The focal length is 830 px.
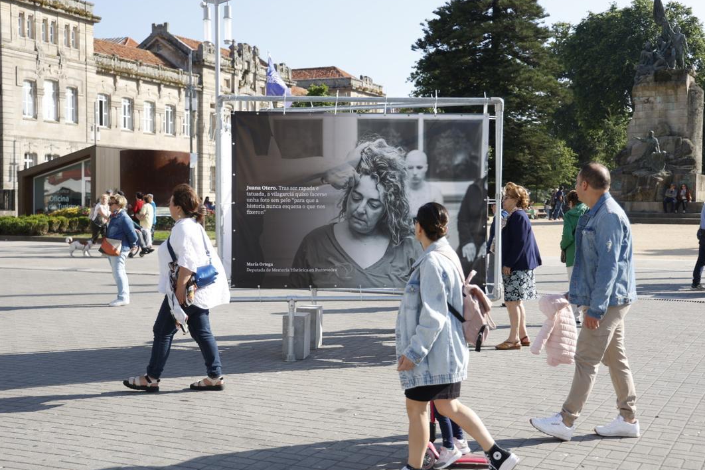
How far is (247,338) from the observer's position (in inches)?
393

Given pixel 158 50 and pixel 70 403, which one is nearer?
pixel 70 403

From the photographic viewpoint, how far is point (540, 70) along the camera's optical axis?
44962 millimetres

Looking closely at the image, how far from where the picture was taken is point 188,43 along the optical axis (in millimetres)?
69342

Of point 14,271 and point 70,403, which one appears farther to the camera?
point 14,271

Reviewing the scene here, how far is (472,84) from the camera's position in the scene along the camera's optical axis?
4508cm

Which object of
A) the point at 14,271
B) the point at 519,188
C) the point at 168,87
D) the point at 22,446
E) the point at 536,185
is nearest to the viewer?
the point at 22,446

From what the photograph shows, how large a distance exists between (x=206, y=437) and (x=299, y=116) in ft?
12.4

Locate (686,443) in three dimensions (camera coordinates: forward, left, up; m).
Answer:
(5.63, -2.26, -1.41)

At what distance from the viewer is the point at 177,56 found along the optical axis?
67.9 meters

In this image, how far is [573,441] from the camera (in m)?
5.71

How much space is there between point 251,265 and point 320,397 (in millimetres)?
2194

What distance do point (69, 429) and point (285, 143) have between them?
372cm

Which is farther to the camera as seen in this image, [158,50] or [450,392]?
[158,50]

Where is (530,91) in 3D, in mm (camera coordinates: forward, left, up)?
(45023, -9630, 7794)

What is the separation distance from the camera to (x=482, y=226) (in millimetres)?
8699

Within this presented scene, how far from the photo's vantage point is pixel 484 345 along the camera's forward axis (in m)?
9.57

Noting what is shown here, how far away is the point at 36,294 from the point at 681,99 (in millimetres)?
33062

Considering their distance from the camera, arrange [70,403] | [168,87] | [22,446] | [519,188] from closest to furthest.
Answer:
[22,446], [70,403], [519,188], [168,87]

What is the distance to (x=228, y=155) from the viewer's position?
872 cm

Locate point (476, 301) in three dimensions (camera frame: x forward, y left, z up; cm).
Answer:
(474, -71, -38)

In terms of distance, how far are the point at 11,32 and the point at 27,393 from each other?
154 feet

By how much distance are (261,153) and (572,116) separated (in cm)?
6214
